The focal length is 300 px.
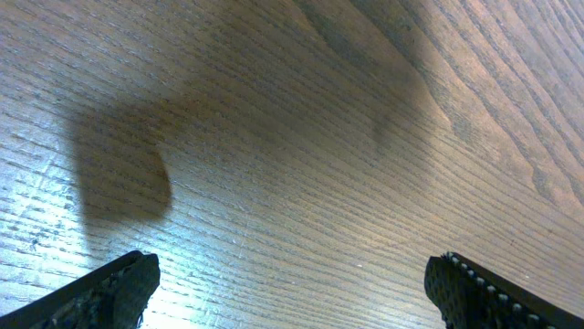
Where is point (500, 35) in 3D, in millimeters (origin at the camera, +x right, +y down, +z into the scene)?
(108, -68, 153)

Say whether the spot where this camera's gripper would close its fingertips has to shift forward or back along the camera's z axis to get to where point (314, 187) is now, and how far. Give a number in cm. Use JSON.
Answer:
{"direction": "forward", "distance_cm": 3.8}

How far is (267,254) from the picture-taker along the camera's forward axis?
13.2 cm

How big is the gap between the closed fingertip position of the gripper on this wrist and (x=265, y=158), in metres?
0.047

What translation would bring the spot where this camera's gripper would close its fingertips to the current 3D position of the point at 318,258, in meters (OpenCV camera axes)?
(0.012, 0.011, 0.047)

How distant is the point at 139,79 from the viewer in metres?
0.100

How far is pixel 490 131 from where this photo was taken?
0.542 ft

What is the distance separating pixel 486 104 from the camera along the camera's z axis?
160 millimetres

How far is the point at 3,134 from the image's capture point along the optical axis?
0.297 ft

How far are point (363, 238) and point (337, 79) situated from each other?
0.078 meters

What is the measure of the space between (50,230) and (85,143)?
3.3 centimetres

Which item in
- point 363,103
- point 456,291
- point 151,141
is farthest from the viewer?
point 363,103

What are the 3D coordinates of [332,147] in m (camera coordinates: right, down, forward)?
(0.017, -0.008, 0.132)

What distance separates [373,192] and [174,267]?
0.095m

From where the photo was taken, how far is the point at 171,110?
0.348 ft

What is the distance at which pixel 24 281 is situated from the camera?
0.331ft

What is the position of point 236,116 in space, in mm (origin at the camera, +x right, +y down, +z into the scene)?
(-22, -19, 115)

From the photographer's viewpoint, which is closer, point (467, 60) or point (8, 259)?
point (8, 259)

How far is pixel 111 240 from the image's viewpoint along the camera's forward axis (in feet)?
0.354

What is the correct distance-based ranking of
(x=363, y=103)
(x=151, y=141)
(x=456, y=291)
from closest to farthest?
(x=456, y=291), (x=151, y=141), (x=363, y=103)

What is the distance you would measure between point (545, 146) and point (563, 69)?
4.6 cm

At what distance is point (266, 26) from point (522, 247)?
0.217 m

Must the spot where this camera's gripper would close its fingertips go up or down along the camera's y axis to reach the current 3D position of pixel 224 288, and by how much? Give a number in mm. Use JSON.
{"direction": "down", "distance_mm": 20}

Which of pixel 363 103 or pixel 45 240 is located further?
pixel 363 103

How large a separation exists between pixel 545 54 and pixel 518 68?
22 mm

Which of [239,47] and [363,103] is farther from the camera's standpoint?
[363,103]

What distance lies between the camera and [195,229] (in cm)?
11.8
